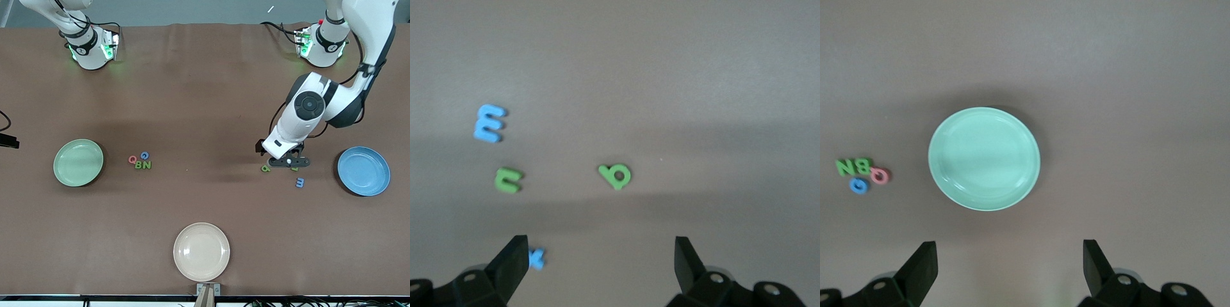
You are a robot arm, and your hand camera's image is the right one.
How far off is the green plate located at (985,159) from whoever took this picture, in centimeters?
46 cm
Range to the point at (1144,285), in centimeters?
11 cm
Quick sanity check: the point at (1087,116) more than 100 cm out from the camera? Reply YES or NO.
NO
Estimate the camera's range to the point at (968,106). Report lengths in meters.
0.44 m
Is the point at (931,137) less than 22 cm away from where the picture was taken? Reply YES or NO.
NO
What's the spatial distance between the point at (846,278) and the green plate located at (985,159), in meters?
0.44 m
